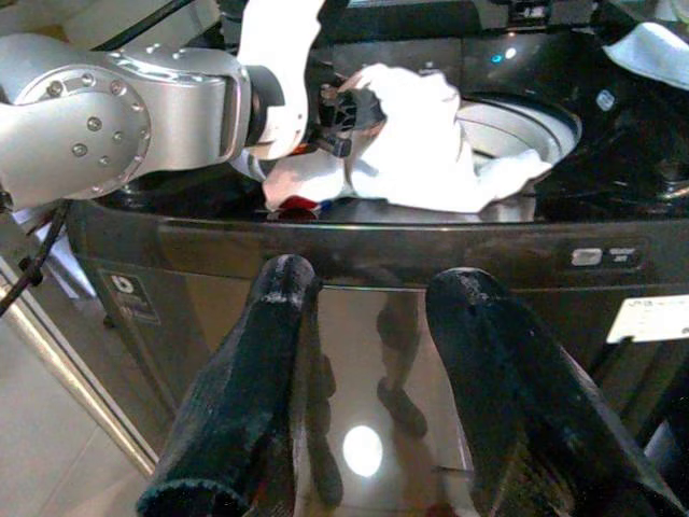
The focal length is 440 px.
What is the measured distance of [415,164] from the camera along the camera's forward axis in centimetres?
34.0

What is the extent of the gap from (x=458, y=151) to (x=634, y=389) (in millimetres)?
254

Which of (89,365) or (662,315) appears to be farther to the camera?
(89,365)

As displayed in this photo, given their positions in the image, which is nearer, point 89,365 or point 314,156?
point 314,156

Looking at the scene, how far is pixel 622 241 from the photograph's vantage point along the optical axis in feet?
0.935

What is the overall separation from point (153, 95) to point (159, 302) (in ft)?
0.852

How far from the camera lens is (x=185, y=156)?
0.690 ft

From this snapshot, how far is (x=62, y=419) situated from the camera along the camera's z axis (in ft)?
1.616

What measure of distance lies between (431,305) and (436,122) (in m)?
0.269

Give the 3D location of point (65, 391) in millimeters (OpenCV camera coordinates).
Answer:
(-315, 157, 493)

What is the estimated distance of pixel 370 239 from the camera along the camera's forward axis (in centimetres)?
30.8

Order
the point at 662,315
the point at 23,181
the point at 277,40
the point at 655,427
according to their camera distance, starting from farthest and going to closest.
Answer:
the point at 655,427, the point at 662,315, the point at 277,40, the point at 23,181

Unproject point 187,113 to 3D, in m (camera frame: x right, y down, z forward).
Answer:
(-0.071, -0.064, 0.199)

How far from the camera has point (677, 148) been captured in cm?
33.1

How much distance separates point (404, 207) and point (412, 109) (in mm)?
75

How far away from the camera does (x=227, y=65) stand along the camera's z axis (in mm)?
219

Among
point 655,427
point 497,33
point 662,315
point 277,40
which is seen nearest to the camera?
point 277,40

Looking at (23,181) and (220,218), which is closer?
(23,181)

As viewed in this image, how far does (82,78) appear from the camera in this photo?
0.544 ft

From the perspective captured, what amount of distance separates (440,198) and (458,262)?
0.058 meters

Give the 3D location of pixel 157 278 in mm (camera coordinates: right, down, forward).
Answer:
(-164, 22, 384)

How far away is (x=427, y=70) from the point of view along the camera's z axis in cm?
58.9

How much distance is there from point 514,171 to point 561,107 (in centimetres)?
26.5
